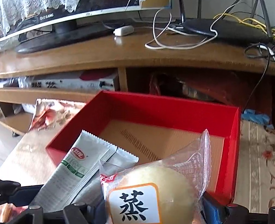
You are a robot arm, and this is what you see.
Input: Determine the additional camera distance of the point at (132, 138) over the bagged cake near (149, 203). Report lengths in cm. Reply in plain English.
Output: Around 29.6 cm, I think.
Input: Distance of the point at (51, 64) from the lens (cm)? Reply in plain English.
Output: That's 46.9 cm.
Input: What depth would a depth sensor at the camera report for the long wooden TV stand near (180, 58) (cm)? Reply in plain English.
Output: Somewhere near 37.5 cm.
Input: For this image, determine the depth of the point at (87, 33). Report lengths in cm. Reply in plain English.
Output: It's about 64.1 cm away.
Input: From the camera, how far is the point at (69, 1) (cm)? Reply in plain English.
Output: The point at (69, 1) sits about 57.8 cm away.
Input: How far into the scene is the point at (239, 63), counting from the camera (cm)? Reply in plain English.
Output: 34.2 cm, roughly.
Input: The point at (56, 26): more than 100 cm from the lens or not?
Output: no
